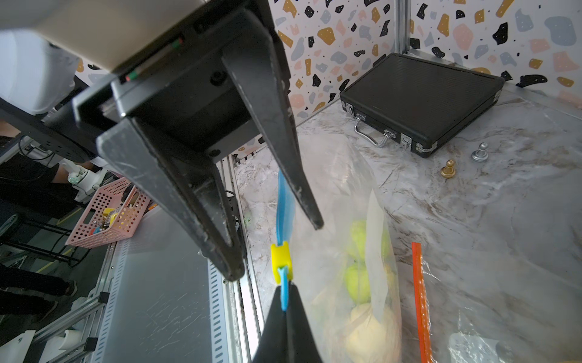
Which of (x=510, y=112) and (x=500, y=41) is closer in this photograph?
(x=510, y=112)

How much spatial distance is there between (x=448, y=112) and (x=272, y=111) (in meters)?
0.490

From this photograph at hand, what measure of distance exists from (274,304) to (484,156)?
0.520 meters

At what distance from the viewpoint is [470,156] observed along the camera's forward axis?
42.1 centimetres

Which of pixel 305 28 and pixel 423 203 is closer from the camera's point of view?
pixel 423 203

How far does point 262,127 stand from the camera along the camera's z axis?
0.284 feet

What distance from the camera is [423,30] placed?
24.88 inches

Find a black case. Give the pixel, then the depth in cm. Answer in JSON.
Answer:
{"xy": [422, 100], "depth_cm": 46.6}

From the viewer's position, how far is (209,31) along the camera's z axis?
0.274ft

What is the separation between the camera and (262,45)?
0.271 feet

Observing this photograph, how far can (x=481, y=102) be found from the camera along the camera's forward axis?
415 millimetres

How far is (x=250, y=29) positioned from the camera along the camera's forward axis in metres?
0.082

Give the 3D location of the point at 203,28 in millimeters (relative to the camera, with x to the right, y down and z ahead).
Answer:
(-35, -59, 85)

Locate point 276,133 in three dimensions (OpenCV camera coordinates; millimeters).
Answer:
(-5, -19, 87)

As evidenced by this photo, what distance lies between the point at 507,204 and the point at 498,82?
0.780 ft

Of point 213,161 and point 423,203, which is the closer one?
point 213,161

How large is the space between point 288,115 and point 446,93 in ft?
1.730

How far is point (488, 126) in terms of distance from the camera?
0.439 m

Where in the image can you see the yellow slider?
(280, 259)
